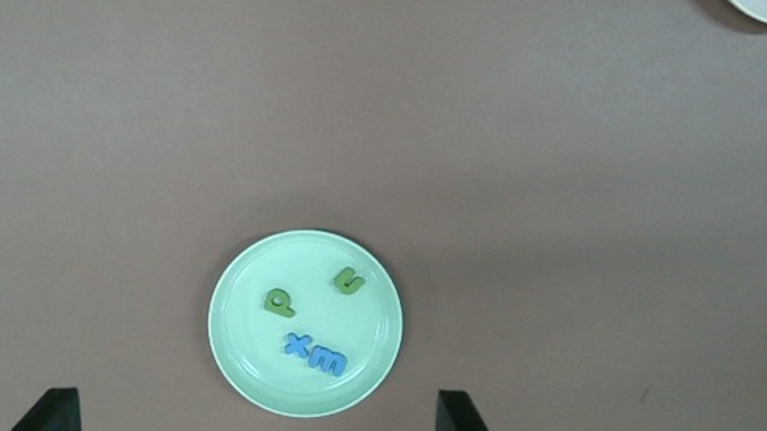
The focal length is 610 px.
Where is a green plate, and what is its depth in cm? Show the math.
Position in the image: (307, 307)
Opposite edges: (209, 323), (402, 323)
Size in the image = 402 − 209 = 193 px
Physical size ≈ 19.9 cm
Distance = focal length × physical size / size in the image = 610 × 19.9 / 193 = 62.9 cm
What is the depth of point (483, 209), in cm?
63.2
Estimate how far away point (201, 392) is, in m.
0.656
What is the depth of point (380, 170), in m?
0.628
